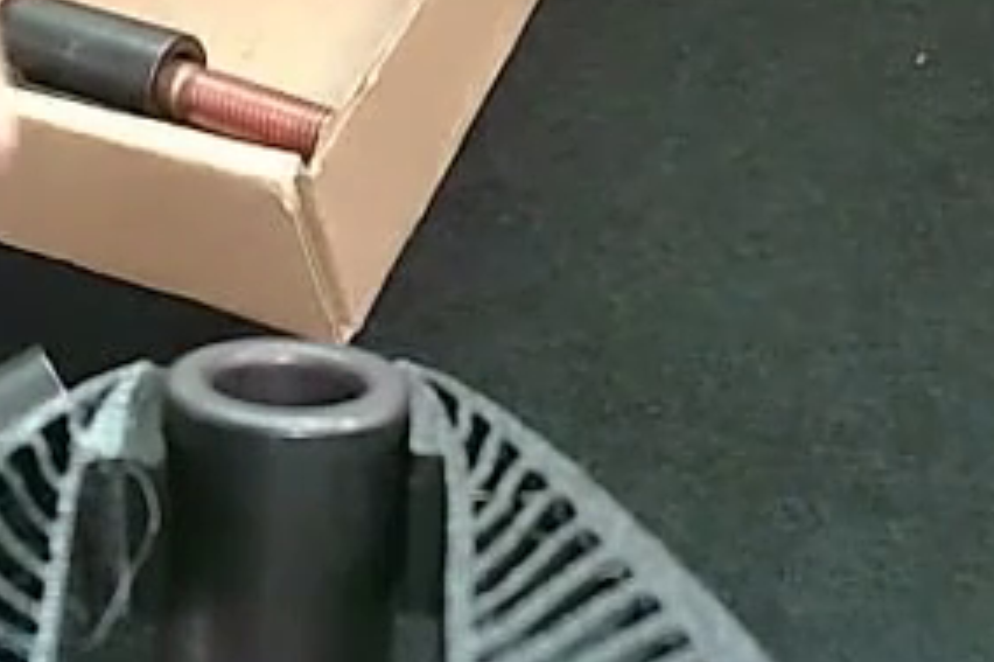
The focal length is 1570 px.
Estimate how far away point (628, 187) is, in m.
0.26
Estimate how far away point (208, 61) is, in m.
0.29
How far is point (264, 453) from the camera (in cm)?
11.7
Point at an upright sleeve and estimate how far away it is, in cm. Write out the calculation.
Pixel: (274, 562)
Endpoints: (162, 595), (393, 603)
Span in the image = √((393 − 162)² + (603 − 595)²) = 231 px
True span ≈ 1.8 cm
Depth = focal length × true span / span in the image = 1570 × 1.8 / 231 = 12.2 cm
